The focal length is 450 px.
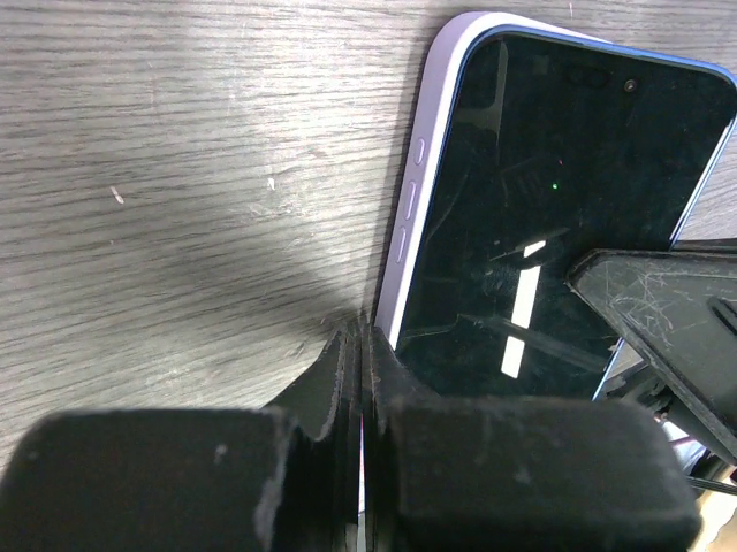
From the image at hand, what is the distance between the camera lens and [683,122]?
5.62 inches

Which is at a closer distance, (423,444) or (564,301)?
(423,444)

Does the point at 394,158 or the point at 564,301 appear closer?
the point at 394,158

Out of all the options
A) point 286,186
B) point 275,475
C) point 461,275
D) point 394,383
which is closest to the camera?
point 275,475

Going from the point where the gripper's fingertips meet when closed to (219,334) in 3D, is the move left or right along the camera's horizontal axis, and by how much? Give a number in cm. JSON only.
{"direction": "left", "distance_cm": 3.9}

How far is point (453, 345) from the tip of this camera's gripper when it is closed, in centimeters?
3.5

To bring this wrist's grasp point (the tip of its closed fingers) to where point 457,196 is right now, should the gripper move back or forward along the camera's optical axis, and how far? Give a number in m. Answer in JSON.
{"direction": "back", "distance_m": 0.018}

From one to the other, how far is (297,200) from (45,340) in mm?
68

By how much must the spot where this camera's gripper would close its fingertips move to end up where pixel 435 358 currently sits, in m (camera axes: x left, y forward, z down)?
(-0.027, 0.012, 0.010)

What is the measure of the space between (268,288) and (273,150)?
0.129ft

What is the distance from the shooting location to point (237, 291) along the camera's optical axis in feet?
0.406

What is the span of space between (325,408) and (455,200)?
77 mm

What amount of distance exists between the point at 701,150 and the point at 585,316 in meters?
0.068

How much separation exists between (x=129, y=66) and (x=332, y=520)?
0.292 ft

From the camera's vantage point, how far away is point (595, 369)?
0.191 m

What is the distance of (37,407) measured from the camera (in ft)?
0.361

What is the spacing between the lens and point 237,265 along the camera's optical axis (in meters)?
0.120

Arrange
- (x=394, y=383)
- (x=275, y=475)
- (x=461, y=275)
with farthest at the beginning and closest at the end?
1. (x=461, y=275)
2. (x=394, y=383)
3. (x=275, y=475)

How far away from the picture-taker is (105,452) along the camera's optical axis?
32 mm

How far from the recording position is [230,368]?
135 millimetres

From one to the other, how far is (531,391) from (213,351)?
128mm

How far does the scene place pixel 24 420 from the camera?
110 millimetres

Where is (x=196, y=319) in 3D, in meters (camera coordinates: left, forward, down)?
(0.047, 0.121, 0.011)

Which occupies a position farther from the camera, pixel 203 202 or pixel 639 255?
pixel 639 255

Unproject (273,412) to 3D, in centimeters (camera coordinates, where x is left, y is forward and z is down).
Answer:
(0.7, 3.4, 1.0)

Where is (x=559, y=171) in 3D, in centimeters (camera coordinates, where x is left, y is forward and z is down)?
(-5.8, 13.8, -3.3)

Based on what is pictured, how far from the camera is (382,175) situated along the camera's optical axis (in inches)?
5.11
